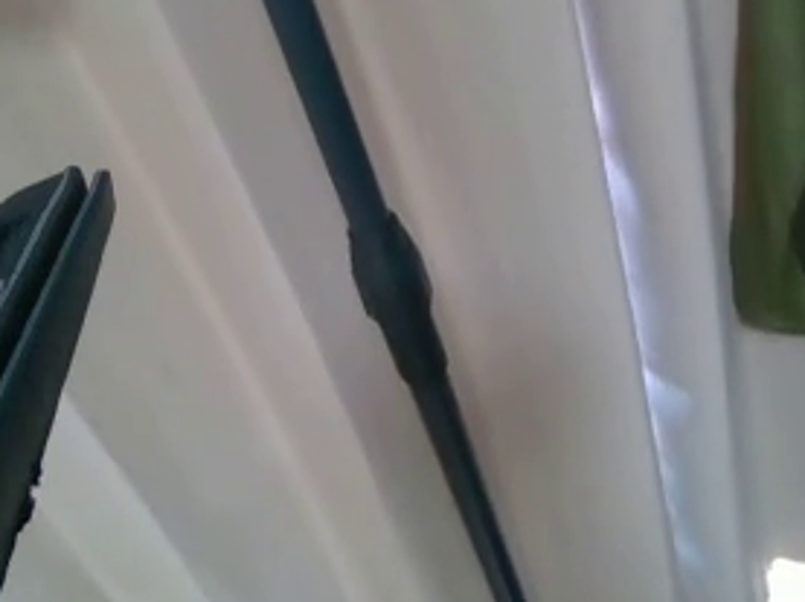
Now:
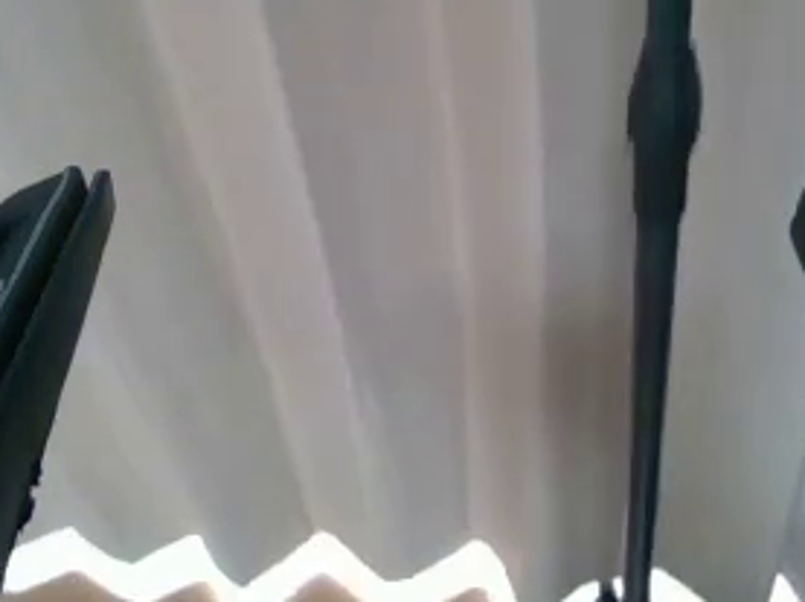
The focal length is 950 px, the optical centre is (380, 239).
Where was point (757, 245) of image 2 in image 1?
[542, 343]
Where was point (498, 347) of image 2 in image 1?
[339, 519]
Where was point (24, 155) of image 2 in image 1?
out of view
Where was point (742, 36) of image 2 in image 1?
[455, 167]
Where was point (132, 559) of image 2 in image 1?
out of view
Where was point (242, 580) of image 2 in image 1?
out of view
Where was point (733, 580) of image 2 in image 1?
out of view
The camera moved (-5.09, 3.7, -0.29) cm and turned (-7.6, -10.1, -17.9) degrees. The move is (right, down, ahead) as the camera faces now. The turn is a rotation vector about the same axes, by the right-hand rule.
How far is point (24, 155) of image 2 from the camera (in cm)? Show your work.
Match in image 1: out of view, so can't triangulate
Depth ~ 74.7 cm
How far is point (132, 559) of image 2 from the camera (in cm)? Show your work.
Match in image 1: out of view, so can't triangulate
Depth ~ 121.3 cm
